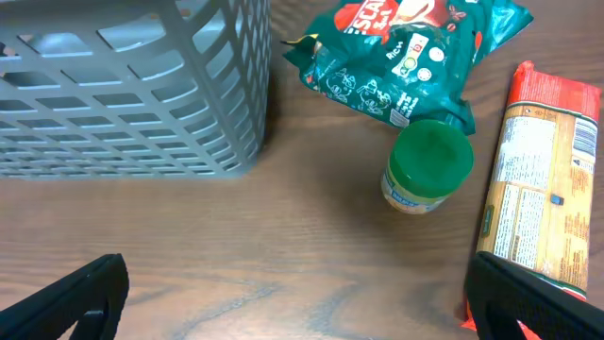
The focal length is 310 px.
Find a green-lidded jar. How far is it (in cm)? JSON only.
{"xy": [430, 161], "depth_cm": 25.5}
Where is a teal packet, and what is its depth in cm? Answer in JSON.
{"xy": [387, 53], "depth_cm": 31.7}
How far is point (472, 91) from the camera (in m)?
0.374
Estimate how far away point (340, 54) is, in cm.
34.7
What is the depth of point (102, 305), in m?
0.085
